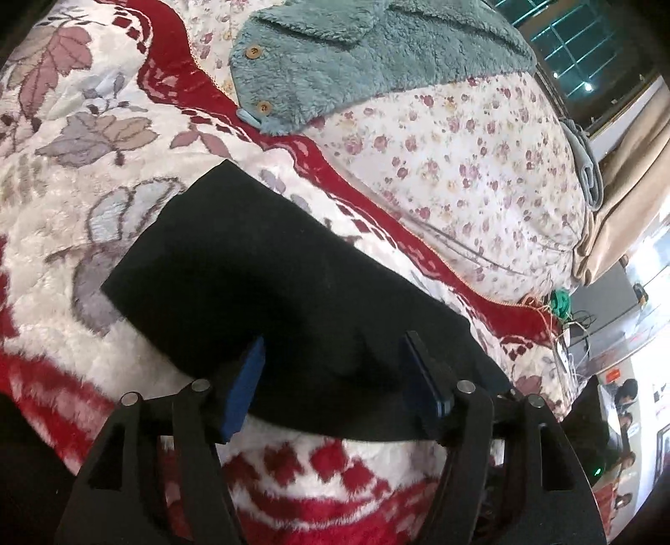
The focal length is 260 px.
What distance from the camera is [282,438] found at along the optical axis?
0.420 feet

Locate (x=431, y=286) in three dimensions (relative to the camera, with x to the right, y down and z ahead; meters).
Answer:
(0.150, 0.018, 0.367)

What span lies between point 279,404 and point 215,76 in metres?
0.48

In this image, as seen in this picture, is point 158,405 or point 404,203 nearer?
point 158,405

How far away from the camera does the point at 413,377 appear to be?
95 millimetres

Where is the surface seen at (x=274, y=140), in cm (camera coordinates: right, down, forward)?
(-8.3, -19.2, 32.8)

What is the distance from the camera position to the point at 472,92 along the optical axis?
0.38 m

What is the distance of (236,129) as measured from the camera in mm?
282

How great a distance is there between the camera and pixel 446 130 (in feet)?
1.37

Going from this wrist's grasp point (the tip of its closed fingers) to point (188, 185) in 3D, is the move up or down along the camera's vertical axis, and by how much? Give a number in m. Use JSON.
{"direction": "up", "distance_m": 0.106}

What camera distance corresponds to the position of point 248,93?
1.090 ft

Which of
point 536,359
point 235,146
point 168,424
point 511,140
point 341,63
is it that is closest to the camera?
point 168,424

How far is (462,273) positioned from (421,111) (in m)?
0.37

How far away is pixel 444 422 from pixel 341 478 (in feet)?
0.38

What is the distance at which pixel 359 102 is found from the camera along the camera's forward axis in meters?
0.37

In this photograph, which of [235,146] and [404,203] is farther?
[404,203]

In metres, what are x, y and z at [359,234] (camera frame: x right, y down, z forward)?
(0.033, -0.048, 0.306)

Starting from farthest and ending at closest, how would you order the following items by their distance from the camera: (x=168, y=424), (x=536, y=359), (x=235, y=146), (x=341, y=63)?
(x=536, y=359) → (x=341, y=63) → (x=235, y=146) → (x=168, y=424)

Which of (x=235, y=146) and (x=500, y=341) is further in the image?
(x=500, y=341)

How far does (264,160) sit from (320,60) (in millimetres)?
253

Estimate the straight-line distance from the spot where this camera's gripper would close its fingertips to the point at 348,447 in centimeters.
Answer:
8.6

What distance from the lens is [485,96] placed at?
38.0cm

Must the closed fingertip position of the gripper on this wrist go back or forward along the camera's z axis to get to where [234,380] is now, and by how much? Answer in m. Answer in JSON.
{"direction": "back", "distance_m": 0.051}

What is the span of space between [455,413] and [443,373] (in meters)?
0.02

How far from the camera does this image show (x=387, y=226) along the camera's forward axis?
0.41 meters

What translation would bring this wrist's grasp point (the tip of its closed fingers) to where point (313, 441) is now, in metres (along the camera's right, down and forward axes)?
(-0.011, 0.070, 0.007)

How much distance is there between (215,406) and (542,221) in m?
0.82
